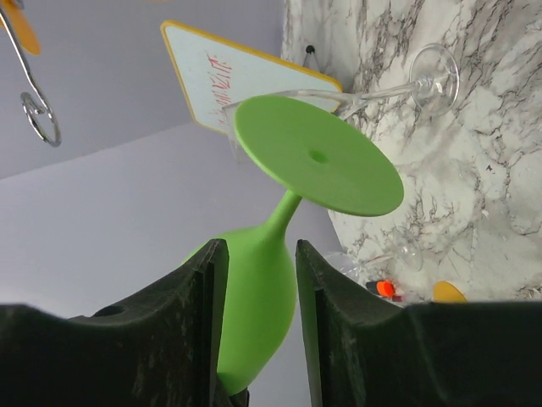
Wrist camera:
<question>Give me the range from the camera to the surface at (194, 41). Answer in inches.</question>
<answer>18.8</answer>
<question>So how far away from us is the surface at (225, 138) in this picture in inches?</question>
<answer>36.4</answer>
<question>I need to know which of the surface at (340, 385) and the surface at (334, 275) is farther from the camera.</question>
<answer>surface at (334, 275)</answer>
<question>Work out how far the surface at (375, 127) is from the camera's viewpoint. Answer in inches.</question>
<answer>18.3</answer>
